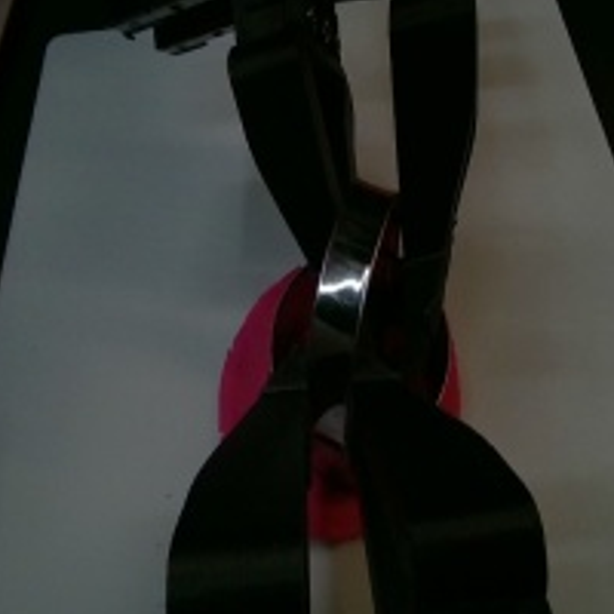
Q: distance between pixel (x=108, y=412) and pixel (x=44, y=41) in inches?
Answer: Somewhere around 5.5 inches.
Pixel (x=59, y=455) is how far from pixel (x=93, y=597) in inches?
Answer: Best guess: 1.5 inches.
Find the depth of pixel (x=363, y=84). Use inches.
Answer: I'd estimate 8.3 inches.
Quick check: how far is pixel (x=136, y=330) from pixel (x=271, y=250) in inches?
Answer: I get 2.2 inches.
